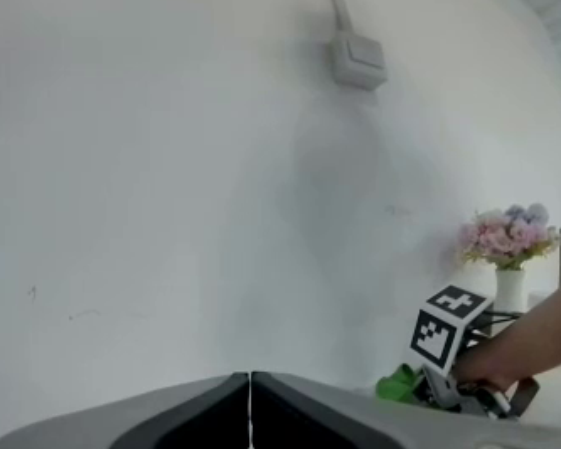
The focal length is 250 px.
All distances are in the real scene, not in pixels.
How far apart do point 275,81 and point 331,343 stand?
42.6cm

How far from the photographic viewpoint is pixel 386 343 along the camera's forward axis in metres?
0.412

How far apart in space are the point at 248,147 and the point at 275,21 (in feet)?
0.842

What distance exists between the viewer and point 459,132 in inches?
20.56

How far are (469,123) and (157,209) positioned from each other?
702mm

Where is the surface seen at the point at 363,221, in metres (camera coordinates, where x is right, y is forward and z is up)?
(0.135, 0.412, 0.007)

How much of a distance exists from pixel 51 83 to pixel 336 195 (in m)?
0.474

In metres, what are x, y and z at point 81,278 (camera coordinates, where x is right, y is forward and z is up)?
(-0.261, 0.273, -0.068)

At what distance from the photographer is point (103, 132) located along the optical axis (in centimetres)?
29.6

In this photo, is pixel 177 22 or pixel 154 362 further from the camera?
pixel 177 22

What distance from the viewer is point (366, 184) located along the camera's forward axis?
0.420 metres

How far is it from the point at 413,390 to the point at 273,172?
0.366m

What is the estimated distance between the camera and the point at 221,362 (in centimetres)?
32.2

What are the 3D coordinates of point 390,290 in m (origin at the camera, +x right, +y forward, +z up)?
(0.192, 0.421, -0.111)

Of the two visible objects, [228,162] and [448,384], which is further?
[228,162]

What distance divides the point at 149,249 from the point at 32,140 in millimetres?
242

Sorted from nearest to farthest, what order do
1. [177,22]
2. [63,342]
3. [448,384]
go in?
[448,384] → [63,342] → [177,22]

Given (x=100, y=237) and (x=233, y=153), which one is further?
(x=233, y=153)

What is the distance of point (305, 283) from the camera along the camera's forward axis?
37.2 centimetres

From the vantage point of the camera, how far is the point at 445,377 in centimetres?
23.0

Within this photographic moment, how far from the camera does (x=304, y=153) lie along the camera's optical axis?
38.7cm

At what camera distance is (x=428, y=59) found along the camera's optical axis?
1.692ft

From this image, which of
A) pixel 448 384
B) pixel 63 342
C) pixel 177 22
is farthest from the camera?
pixel 177 22
